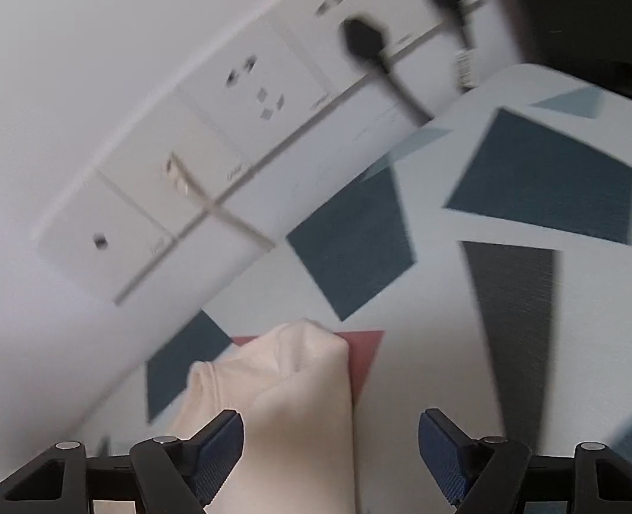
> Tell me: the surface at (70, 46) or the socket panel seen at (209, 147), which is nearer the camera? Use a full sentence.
In the depth comparison of the surface at (70, 46) and the socket panel seen at (209, 147), the closer one is the surface at (70, 46).
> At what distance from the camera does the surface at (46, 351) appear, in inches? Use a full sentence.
The range from the camera to the surface at (46, 351) is 14.3 inches.
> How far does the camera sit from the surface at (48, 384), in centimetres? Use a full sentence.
From the viewpoint of this photo, the surface at (48, 384) is 38.0 centimetres away.
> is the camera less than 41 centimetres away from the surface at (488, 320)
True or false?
True
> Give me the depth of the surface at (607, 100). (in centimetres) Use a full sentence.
Measured from the camera, the surface at (607, 100) is 25.5 centimetres away.
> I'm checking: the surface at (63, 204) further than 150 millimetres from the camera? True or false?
True
